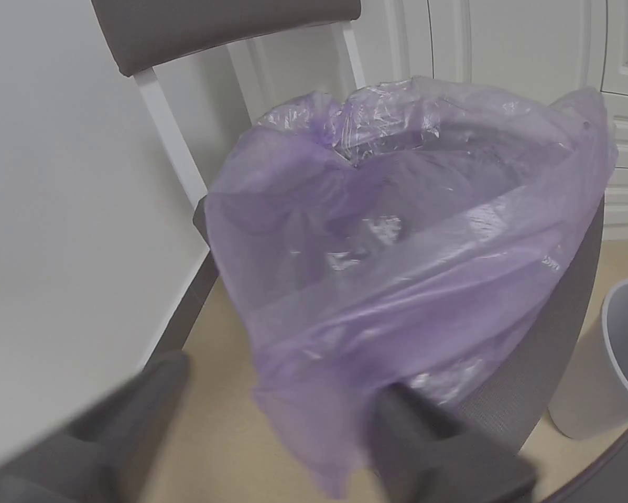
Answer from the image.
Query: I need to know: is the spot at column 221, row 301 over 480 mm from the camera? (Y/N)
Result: Y
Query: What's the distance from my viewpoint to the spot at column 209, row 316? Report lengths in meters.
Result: About 0.716 m
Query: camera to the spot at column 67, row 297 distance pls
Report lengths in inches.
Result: About 14.3 in
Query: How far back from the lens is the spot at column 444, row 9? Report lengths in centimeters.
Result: About 34.6 cm
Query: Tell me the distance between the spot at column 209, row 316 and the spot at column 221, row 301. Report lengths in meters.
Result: About 0.055 m
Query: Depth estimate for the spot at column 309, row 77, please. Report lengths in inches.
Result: About 18.6 in
